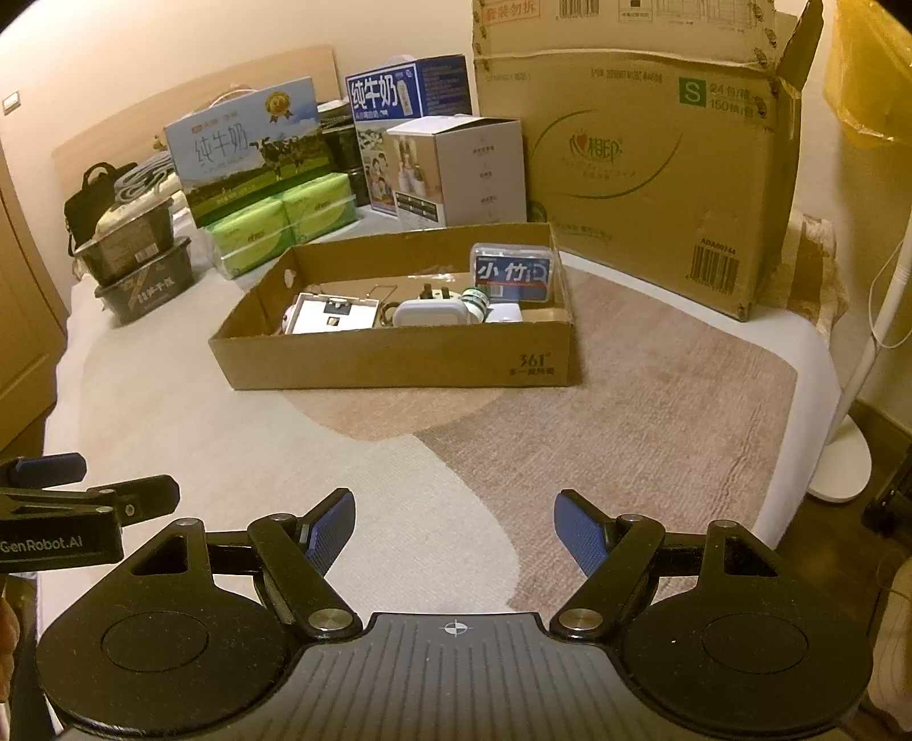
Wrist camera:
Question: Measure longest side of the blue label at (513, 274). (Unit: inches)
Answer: 2.9 inches

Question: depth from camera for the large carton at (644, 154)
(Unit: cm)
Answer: 36.4 centimetres

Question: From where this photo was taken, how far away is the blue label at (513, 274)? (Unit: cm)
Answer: 40.9 centimetres

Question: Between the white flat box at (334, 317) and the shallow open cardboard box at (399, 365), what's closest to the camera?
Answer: the shallow open cardboard box

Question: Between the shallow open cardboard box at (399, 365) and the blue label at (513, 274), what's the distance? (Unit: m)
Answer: 0.152 metres

